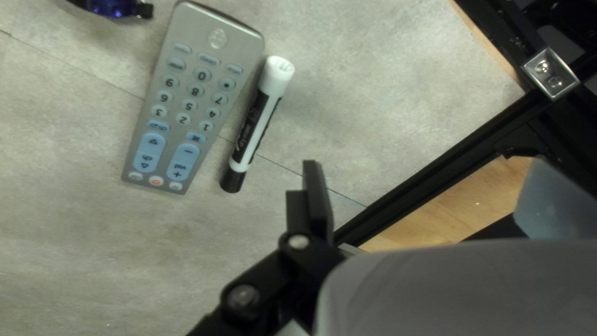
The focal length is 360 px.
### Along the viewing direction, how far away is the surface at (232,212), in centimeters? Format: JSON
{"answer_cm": 33.9}

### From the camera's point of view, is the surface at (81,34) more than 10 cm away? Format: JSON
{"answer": true}

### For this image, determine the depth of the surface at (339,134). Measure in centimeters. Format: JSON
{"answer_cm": 28.0}

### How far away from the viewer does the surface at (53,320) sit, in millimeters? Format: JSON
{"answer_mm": 458}

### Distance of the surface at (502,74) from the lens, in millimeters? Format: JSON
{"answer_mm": 255}

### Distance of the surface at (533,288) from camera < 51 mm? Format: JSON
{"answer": false}

